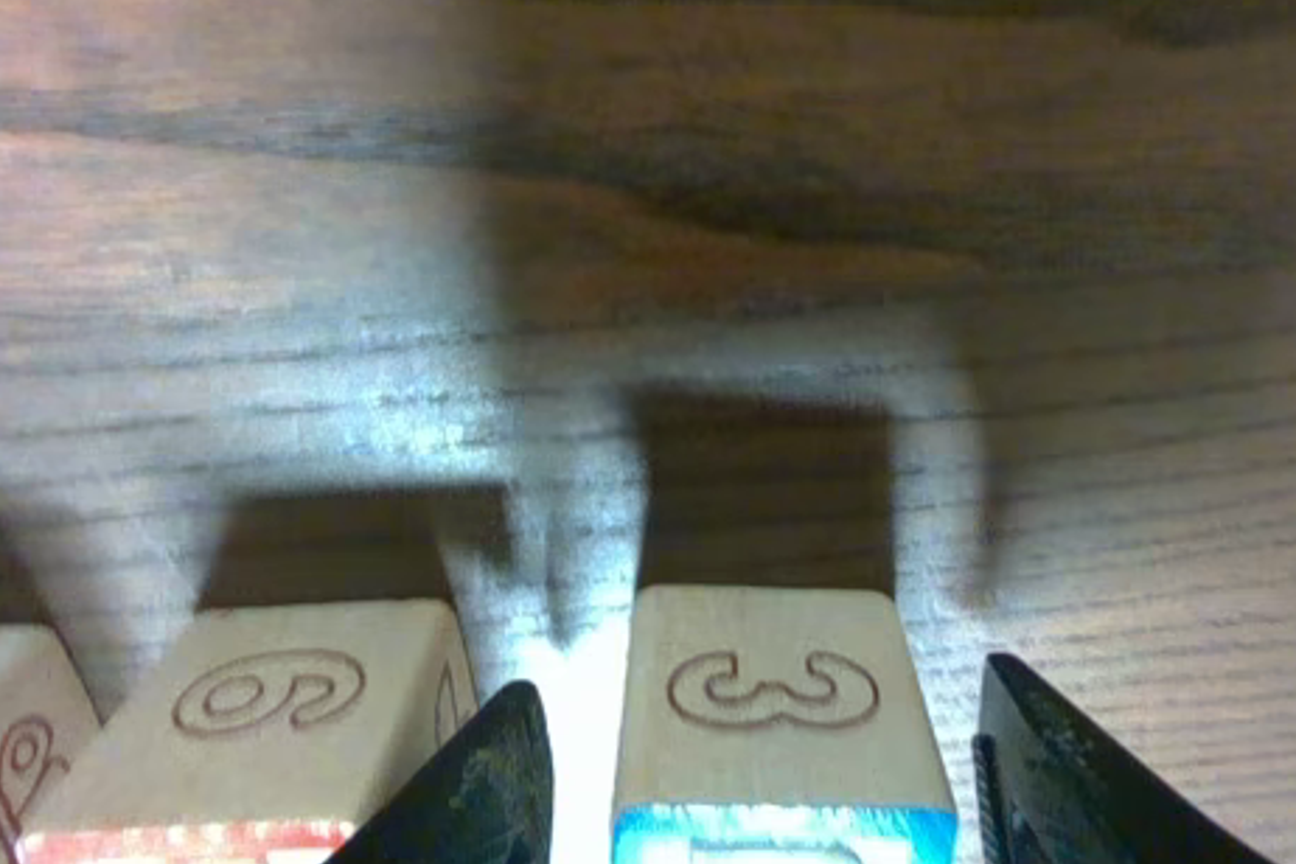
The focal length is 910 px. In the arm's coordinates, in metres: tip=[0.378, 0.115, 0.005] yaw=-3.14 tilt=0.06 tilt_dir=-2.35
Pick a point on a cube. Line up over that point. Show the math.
Cube: at (784, 803)
Going straight down, the gripper lands at: (737, 750)
Gap right in the picture ≈ 0.004 m
Gap up in the picture ≈ 0.008 m (as if seen from straight overhead; perspective puts the point's pixel below the landing spot)
Picture right, in the arm's axes = (cos(yaw), sin(yaw)) = (cos(-3.14), sin(-3.14)) = (-1.000, -0.002)
Picture up, in the arm's axes = (-sin(yaw), cos(yaw)) = (0.002, -1.000)
Move = gap right × picture right + gap up × picture up = 0.004 × (-1.000, -0.002) + 0.008 × (0.002, -1.000) = (-0.004, -0.008) m
New position = tip + move = (0.378, 0.115) + (-0.004, -0.008) = (0.374, 0.107) m
Length of the move = √((-0.004)² + (-0.008)²) = 0.009 m
Already lined up (within 0.02 m)? 0.009 < 0.02, so yes
